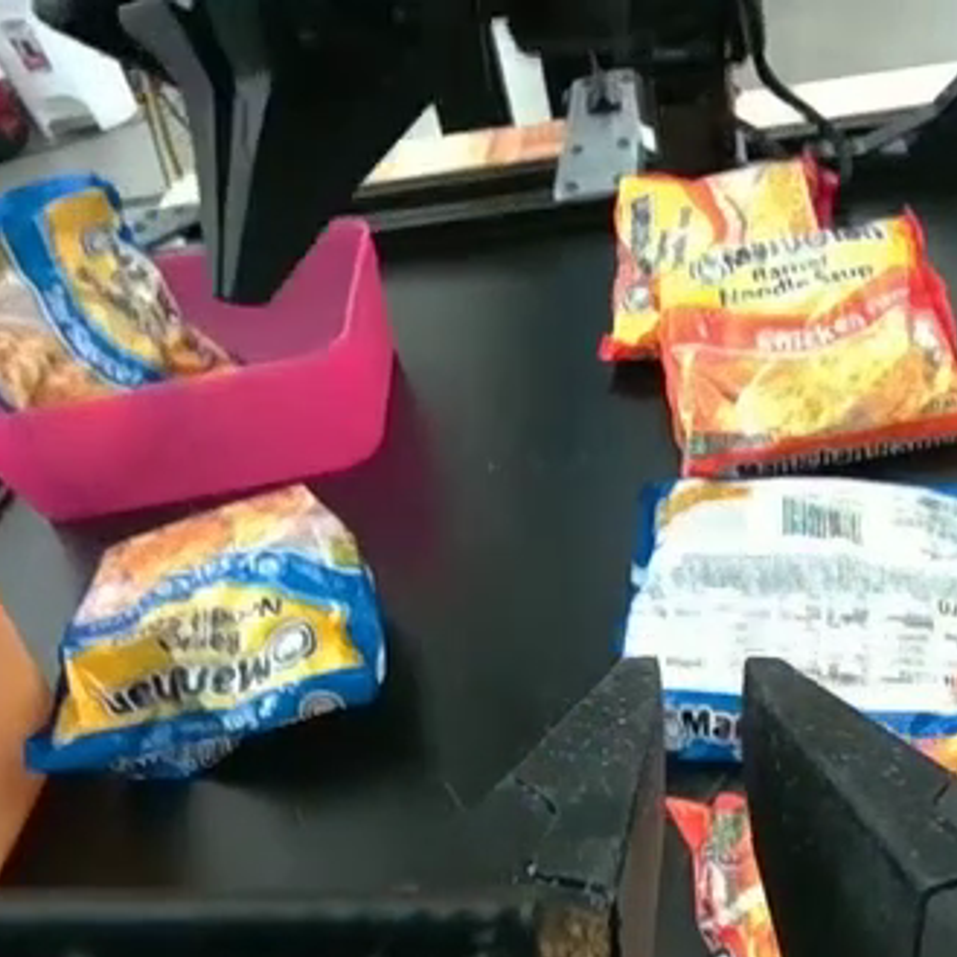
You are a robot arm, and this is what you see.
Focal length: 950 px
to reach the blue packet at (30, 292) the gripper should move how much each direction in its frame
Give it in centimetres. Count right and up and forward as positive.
-27.8, +1.3, +33.9
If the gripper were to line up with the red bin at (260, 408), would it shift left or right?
left
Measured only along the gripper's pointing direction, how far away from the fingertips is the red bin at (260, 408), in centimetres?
30.1
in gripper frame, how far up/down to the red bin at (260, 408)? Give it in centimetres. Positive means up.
-3.3
